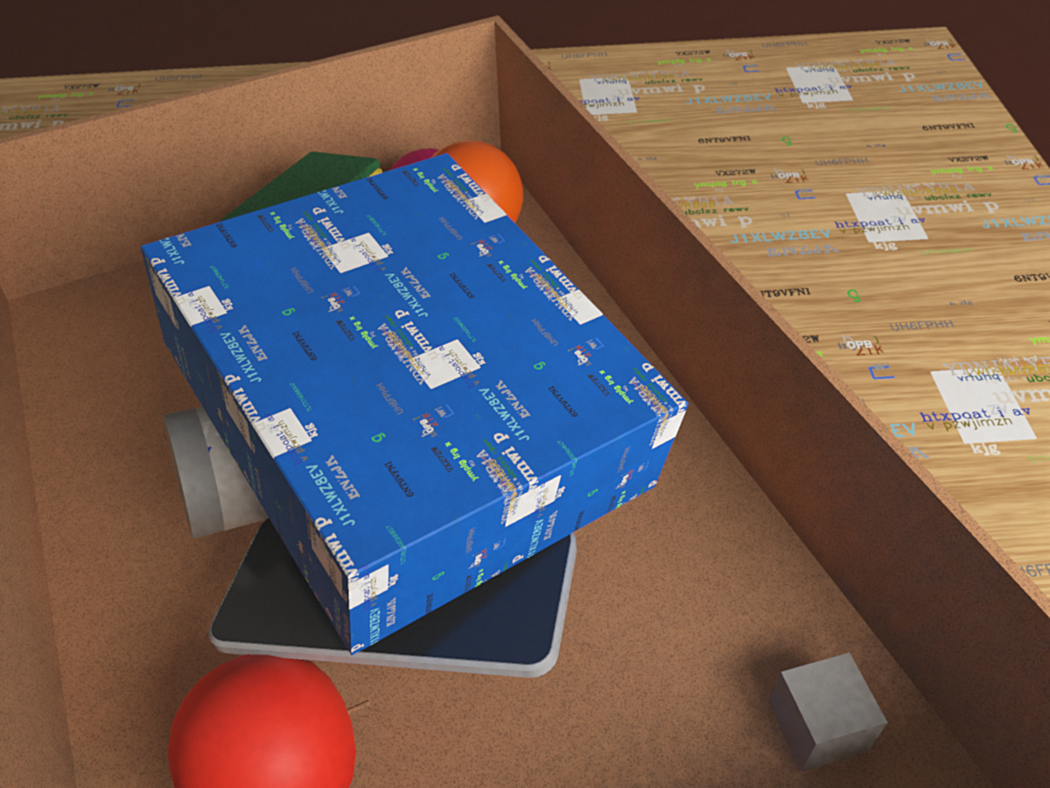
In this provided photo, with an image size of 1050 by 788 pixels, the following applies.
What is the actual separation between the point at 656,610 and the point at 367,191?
0.866ft

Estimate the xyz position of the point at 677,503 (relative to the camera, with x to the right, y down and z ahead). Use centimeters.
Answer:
(8.8, 6.4, 54.1)

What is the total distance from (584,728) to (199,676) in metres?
0.197

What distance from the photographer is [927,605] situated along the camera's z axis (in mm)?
433

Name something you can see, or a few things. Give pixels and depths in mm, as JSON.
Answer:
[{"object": "block", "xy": [826, 712], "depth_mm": 423}]

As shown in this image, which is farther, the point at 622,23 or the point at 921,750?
the point at 622,23

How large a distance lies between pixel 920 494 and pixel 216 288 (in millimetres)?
322

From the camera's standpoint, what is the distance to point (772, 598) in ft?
1.640

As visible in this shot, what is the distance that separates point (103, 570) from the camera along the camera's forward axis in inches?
20.53

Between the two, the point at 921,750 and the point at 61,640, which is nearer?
the point at 921,750

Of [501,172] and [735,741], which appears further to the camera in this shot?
[501,172]

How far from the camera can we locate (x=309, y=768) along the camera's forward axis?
1.249ft

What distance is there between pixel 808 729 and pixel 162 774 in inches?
11.92

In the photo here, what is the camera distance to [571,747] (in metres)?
0.450

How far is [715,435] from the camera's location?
0.574 metres

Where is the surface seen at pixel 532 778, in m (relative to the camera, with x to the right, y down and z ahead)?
(0.004, 0.181, 0.441)

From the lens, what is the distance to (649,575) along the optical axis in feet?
1.676

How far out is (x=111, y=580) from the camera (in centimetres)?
51.7
